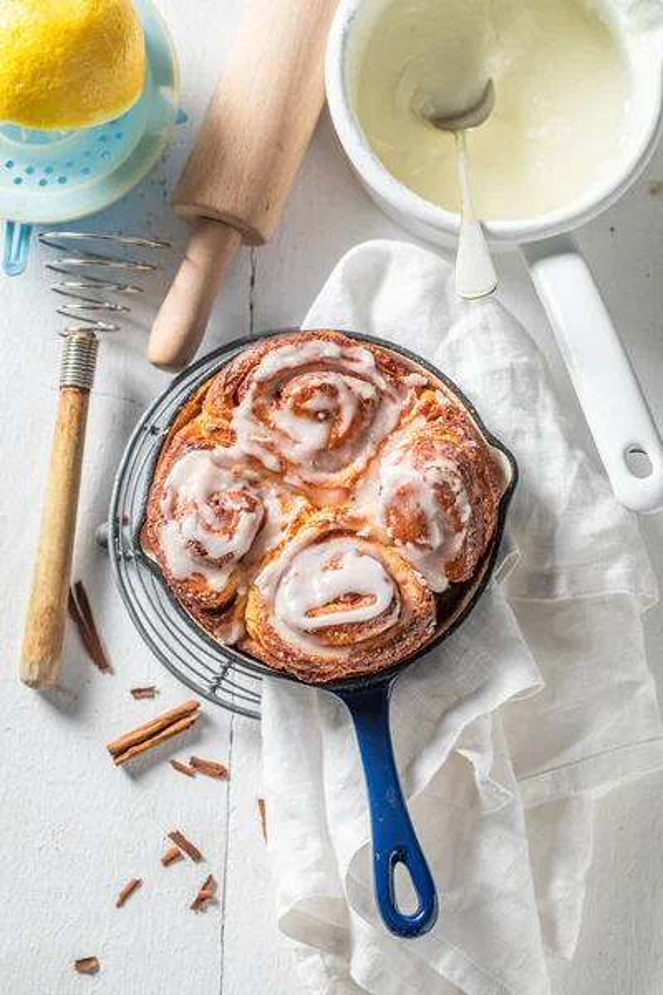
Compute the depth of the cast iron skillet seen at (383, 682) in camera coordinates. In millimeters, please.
Around 805 millimeters.
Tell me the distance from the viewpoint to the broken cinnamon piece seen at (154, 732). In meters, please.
It's about 0.912 meters away.
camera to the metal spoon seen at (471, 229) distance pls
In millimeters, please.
Close to 837 millimeters.
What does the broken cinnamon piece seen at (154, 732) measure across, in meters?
It's about 0.012 meters across.
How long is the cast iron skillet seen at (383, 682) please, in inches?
It's about 11.2 inches long.
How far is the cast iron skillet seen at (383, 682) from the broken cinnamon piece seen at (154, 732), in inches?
That's roughly 6.4 inches.
